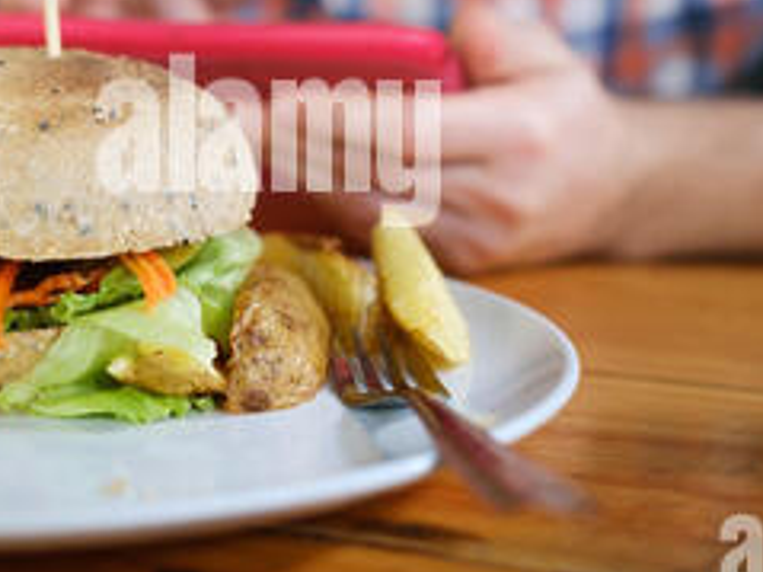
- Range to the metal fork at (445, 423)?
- roughly 46.0 centimeters
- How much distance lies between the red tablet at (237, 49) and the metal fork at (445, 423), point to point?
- roughly 19.6 centimeters
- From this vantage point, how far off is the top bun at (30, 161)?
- roughly 51.2 centimeters
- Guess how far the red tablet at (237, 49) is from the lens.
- roughly 61.8 centimeters
